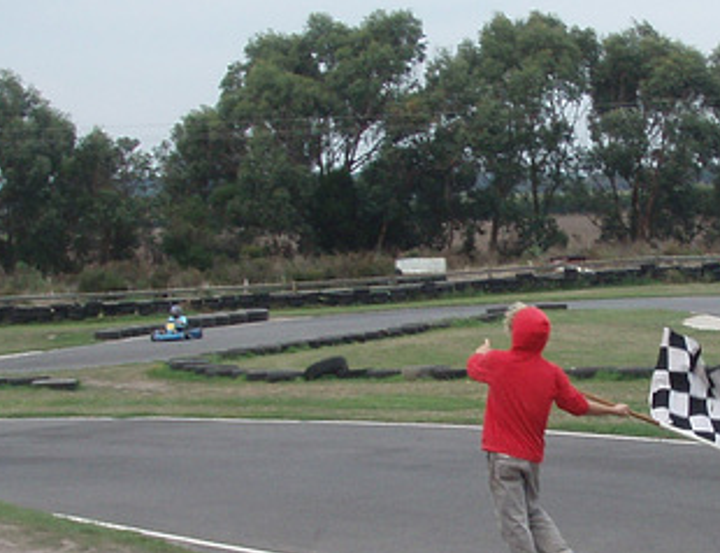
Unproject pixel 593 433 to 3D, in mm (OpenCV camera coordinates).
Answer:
(2507, 1686, 15173)

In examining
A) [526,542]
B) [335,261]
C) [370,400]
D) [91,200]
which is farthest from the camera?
[91,200]

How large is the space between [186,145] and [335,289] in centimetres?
2381

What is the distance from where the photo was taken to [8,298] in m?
43.7

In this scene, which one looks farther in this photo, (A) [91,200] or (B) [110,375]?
(A) [91,200]

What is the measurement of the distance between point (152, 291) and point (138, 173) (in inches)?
986

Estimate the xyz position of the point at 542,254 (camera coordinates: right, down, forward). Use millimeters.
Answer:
(8009, -979, 62411)

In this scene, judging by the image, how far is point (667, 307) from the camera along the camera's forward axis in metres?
35.4

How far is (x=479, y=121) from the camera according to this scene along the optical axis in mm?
64348

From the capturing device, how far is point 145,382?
78.7 feet

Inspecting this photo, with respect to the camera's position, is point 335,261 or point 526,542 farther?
point 335,261

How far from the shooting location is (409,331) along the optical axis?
30427mm

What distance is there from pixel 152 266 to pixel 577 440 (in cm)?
4226

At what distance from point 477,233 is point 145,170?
635 inches

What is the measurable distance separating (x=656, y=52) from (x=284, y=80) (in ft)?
59.4

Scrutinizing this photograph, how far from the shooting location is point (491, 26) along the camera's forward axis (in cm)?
6964

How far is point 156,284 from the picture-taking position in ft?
161

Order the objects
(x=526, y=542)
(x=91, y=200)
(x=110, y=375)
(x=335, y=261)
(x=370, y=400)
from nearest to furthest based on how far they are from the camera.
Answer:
1. (x=526, y=542)
2. (x=370, y=400)
3. (x=110, y=375)
4. (x=335, y=261)
5. (x=91, y=200)

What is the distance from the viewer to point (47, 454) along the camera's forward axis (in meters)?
16.1

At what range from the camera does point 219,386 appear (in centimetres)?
2274

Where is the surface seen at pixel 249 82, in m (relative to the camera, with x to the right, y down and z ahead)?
(-4.86, -8.61, 64.47)

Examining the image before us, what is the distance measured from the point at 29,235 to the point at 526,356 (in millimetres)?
54660

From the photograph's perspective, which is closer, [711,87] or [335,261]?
[335,261]
